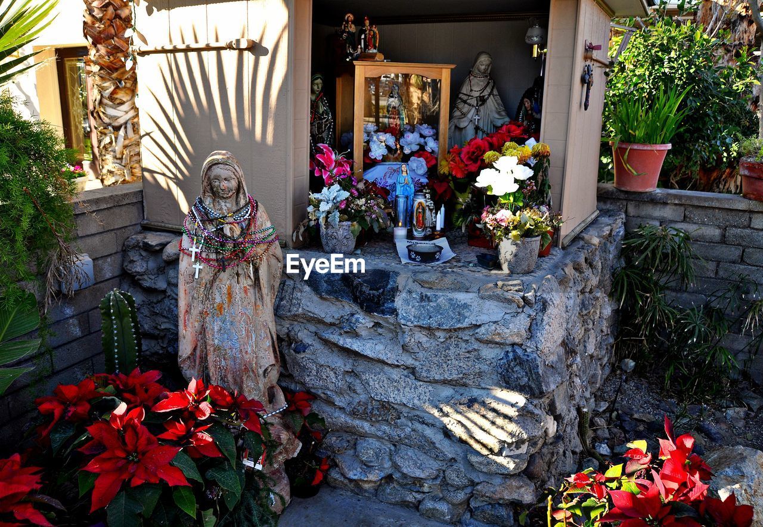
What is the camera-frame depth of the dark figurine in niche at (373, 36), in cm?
443.4
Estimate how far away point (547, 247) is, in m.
3.96
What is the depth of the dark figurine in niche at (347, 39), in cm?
462.5
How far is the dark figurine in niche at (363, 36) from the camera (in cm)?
447.3
